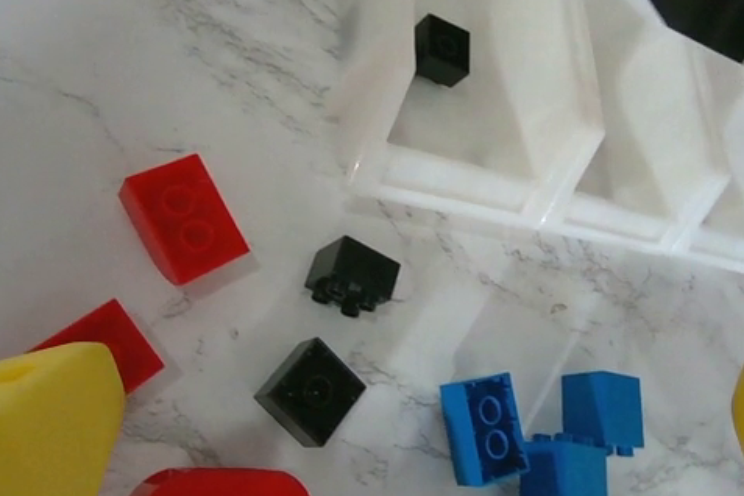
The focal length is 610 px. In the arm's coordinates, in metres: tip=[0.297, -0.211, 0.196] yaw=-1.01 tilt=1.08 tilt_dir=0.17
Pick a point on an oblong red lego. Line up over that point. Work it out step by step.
Oblong red lego: pixel (184, 219)
Spot straight below the gripper: (149, 430)
Offset right in the picture: about -0.006 m (as if seen from straight overhead; perspective puts the point's pixel right of the landing spot)
Offset up in the picture: about 0.078 m
Picture right, in the arm's axes = (cos(yaw), sin(yaw)) = (cos(-1.01), sin(-1.01)) = (0.532, -0.847)
Picture up, in the arm's axes = (-sin(yaw), cos(yaw)) = (0.847, 0.532)
Move = offset right * picture right + offset up * picture up = -0.006 * (0.532, -0.847) + 0.078 * (0.847, 0.532) = (0.063, 0.047) m
Target = tip + move = (0.297, -0.211) + (0.063, 0.047) = (0.360, -0.164) m
Length of the move = sqrt(0.063^2 + 0.047^2) = 0.079 m
Already lined up (within 0.02 m)? 0.079 >= 0.02, so no
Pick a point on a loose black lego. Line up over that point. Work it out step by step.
Loose black lego: pixel (309, 390)
Spot straight below the gripper: (149, 430)
Offset right in the picture: about 0.056 m
Offset up in the picture: about 0.017 m
Picture right, in the arm's axes = (cos(yaw), sin(yaw)) = (cos(-1.01), sin(-1.01)) = (0.532, -0.847)
Picture up, in the arm's axes = (-sin(yaw), cos(yaw)) = (0.847, 0.532)
Move = offset right * picture right + offset up * picture up = 0.056 * (0.532, -0.847) + 0.017 * (0.847, 0.532) = (0.044, -0.038) m
Target = tip + move = (0.297, -0.211) + (0.044, -0.038) = (0.341, -0.249) m
Length of the move = sqrt(0.044^2 + (-0.038)^2) = 0.058 m
Already lined up (within 0.02 m)? 0.058 >= 0.02, so no
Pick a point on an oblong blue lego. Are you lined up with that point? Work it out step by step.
Oblong blue lego: pixel (485, 429)
Spot straight below the gripper: (149, 430)
Offset right in the picture: about 0.152 m
Offset up in the picture: about 0.006 m
Picture right, in the arm's axes = (cos(yaw), sin(yaw)) = (cos(-1.01), sin(-1.01)) = (0.532, -0.847)
Picture up, in the arm's axes = (-sin(yaw), cos(yaw)) = (0.847, 0.532)
Move = offset right * picture right + offset up * picture up = 0.152 * (0.532, -0.847) + 0.006 * (0.847, 0.532) = (0.086, -0.126) m
Target = tip + move = (0.297, -0.211) + (0.086, -0.126) = (0.383, -0.337) m
Length of the move = sqrt(0.086^2 + (-0.126)^2) = 0.153 m
Lined up (within 0.02 m)? 0.153 >= 0.02, so no
